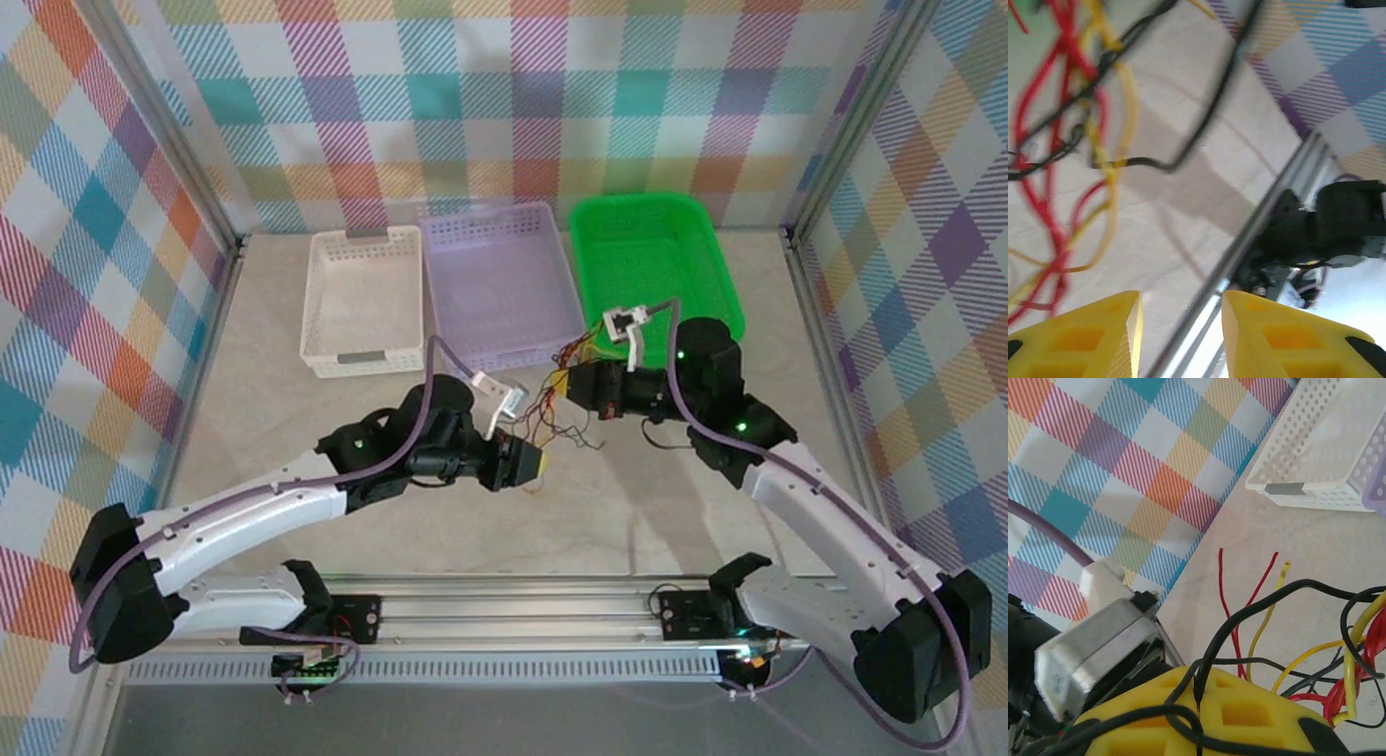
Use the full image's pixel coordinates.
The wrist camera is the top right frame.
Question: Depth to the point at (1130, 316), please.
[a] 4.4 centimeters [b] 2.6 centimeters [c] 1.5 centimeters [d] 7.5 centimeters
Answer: d

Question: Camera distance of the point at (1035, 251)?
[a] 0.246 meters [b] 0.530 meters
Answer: a

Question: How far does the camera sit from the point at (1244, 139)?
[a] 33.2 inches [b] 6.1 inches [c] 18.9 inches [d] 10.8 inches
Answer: c

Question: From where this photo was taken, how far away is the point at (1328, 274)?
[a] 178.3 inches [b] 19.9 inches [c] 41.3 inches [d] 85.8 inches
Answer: b

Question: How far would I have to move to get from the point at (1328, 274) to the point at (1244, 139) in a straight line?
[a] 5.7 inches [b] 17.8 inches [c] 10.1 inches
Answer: c

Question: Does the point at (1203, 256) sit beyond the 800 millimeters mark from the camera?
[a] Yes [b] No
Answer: b

